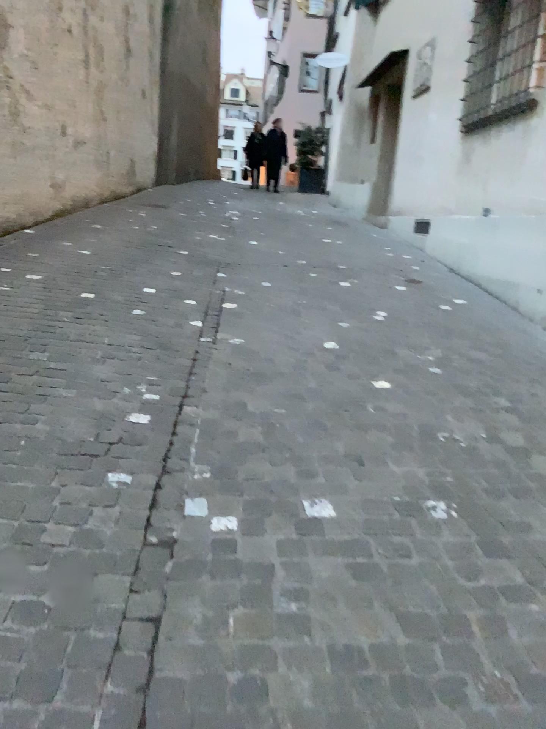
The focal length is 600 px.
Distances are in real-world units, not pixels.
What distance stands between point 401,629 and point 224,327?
2.67 m

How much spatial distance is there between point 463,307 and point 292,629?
12.5ft

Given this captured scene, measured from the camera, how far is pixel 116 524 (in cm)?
198

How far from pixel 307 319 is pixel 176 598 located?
2866mm

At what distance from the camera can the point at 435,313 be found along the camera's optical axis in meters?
4.70

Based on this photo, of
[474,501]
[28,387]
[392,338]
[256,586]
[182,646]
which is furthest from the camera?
[392,338]

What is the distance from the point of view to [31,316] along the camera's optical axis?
3.82m

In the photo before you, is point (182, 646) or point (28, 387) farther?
point (28, 387)

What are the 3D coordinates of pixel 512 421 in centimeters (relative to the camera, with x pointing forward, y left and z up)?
(291, -116, -31)

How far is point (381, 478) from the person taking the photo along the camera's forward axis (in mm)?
2348

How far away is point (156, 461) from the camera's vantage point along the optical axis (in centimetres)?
238

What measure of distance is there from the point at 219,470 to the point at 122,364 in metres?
1.15

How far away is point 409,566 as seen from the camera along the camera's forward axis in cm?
187

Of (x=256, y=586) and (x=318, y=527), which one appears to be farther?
(x=318, y=527)

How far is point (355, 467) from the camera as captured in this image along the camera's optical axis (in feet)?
7.94

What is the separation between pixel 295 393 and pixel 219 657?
1.71 m

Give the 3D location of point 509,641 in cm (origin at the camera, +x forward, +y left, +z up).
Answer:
(161, -63, -76)

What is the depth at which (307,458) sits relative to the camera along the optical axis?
2469mm

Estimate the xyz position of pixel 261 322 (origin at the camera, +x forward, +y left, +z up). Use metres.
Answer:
(4.21, 0.07, 0.24)

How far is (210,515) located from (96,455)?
1.89 ft

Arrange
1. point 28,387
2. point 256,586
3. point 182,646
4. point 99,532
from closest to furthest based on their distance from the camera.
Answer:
point 182,646, point 256,586, point 99,532, point 28,387

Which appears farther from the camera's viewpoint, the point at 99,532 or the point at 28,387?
the point at 28,387

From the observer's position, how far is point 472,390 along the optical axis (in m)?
3.26
